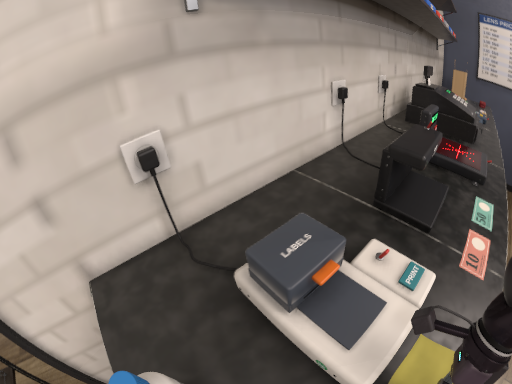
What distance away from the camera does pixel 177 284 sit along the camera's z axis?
40.0 cm

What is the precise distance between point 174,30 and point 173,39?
0.061 feet

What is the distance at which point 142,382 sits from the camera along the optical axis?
13.1cm

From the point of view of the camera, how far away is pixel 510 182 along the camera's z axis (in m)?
1.561

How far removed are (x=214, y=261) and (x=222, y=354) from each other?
19.2cm

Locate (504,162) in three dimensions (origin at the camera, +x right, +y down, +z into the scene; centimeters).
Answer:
(292.9, -34.8, 157.3)

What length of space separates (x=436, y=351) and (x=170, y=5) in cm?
73.3

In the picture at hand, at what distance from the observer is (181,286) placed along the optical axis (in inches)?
15.60

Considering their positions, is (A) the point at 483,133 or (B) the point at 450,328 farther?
(A) the point at 483,133

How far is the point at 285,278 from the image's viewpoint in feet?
0.861

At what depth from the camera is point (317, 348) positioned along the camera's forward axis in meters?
0.235

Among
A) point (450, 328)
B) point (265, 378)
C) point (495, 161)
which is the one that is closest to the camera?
point (450, 328)

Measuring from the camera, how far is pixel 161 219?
19.07 inches

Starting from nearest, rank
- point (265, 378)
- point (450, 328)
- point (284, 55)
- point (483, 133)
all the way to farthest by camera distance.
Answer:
point (450, 328) < point (265, 378) < point (284, 55) < point (483, 133)

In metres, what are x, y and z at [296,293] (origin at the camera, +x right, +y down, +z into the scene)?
(0.050, 0.125, 0.263)

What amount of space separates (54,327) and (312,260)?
65.8cm

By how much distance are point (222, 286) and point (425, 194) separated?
1.744 feet

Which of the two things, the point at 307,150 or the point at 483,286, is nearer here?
the point at 483,286

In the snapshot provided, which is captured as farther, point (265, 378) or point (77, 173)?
point (77, 173)

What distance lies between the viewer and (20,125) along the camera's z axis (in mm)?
228

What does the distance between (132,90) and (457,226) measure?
754 mm

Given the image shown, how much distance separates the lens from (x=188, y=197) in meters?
0.509

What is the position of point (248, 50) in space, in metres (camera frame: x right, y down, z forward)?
(-0.017, -0.315, 0.450)
